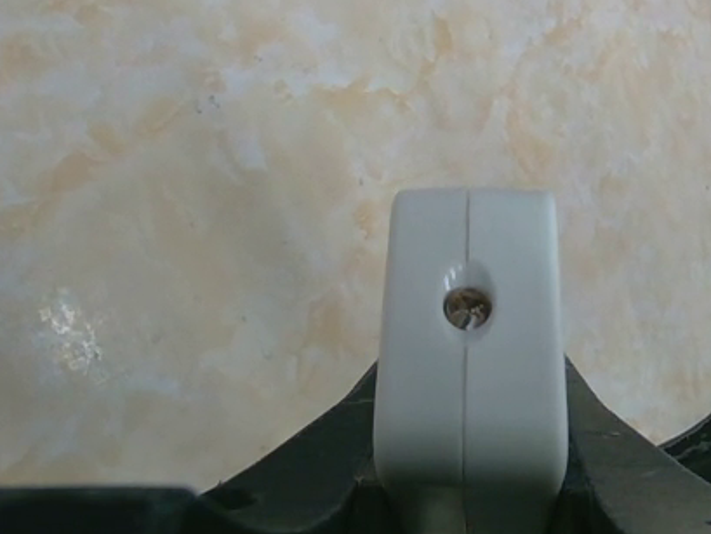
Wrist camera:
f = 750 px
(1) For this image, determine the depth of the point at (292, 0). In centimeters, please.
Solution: around 30.1cm
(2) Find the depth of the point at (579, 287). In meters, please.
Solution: around 0.401m
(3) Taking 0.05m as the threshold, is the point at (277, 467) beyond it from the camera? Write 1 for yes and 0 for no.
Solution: 1
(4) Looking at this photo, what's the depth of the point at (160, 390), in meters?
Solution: around 0.239m
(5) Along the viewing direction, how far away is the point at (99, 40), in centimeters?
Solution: around 24.6cm
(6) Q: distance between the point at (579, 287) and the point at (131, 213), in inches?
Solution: around 9.8in
